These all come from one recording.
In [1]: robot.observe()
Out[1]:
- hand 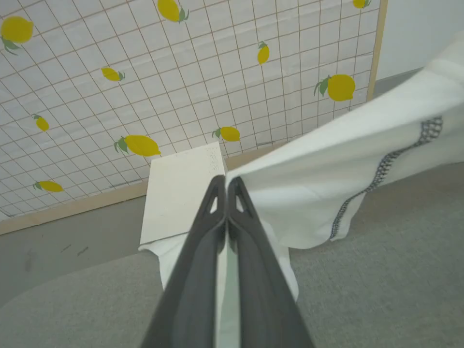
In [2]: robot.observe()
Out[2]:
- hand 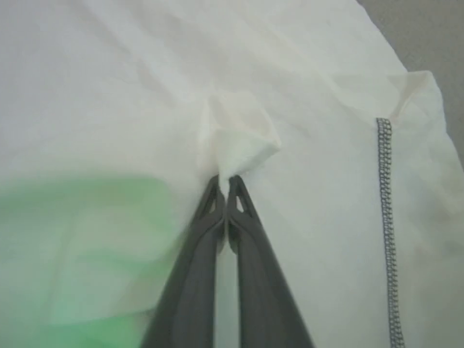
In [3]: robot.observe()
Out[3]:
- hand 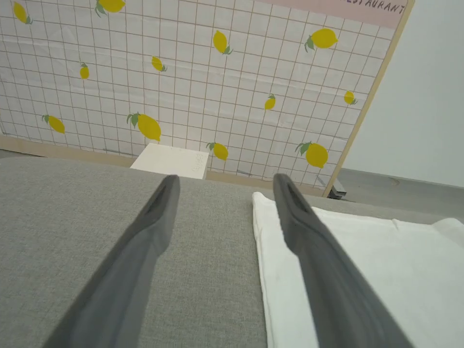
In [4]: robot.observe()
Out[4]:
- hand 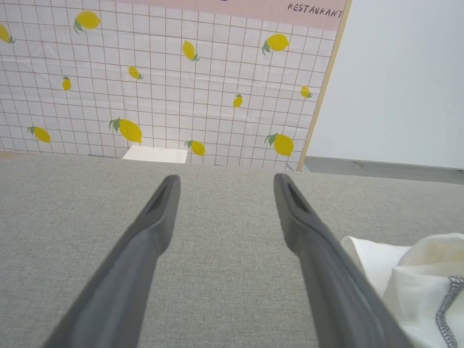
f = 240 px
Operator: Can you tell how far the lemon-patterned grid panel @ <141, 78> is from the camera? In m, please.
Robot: 0.782
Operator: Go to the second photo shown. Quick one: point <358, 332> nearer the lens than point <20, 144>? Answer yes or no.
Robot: no
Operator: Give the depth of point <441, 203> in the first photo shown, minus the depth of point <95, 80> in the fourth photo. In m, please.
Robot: -0.546
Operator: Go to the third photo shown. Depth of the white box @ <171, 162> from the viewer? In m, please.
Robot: 0.775
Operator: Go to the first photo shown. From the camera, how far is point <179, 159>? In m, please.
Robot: 0.712
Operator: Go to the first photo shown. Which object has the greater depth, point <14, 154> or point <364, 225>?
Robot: point <14, 154>
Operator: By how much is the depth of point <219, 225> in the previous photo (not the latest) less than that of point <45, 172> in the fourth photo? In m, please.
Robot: 0.082
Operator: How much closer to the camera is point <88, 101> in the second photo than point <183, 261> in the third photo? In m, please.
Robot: 0.124
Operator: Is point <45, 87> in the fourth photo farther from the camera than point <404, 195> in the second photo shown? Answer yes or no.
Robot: yes
